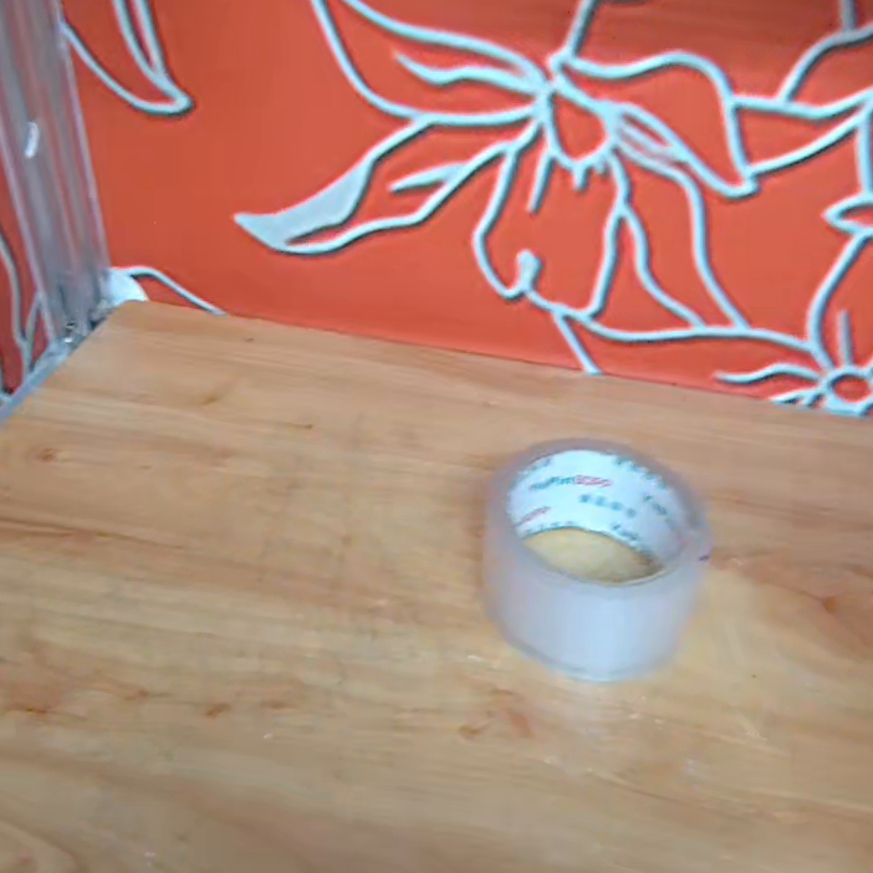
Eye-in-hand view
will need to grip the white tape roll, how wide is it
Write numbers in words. Nine centimetres.
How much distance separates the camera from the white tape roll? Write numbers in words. Thirty-two centimetres.
